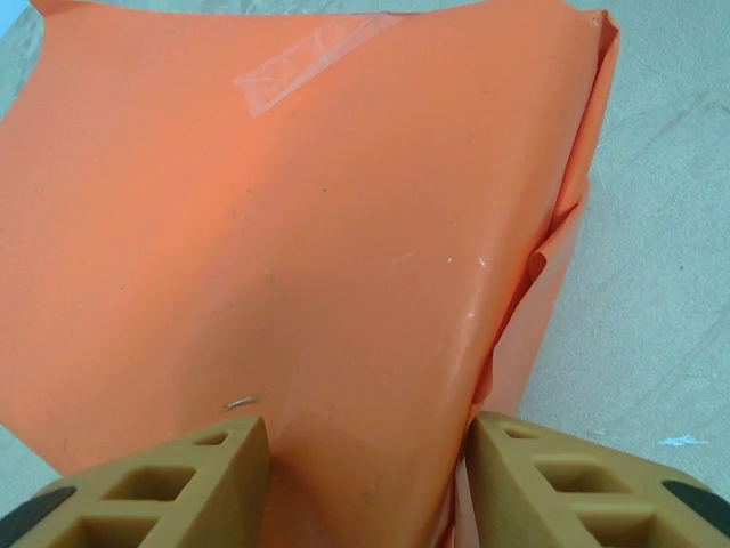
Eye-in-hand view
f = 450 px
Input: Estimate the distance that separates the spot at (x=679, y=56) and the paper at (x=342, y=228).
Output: 0.15 metres.
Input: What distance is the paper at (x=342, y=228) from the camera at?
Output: 0.10 metres.
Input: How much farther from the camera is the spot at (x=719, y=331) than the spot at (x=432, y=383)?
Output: 0.05 metres.
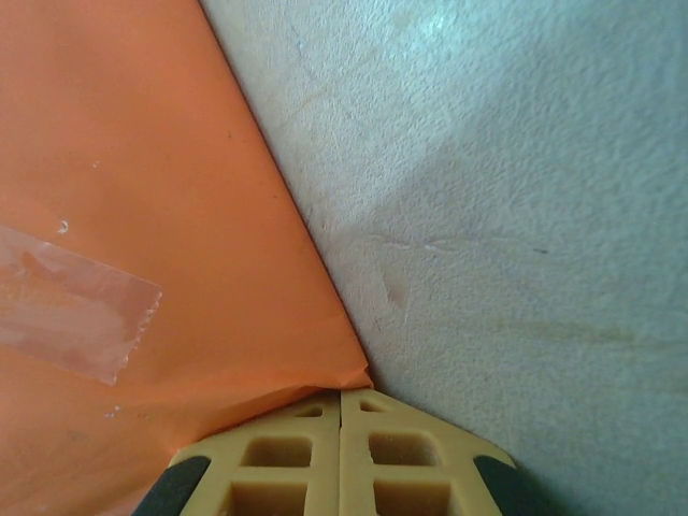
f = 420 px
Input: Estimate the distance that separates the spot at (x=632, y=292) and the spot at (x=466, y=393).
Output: 0.03 metres.
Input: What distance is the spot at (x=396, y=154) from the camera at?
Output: 0.07 metres.
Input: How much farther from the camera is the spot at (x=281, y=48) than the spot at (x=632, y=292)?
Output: 0.05 metres.
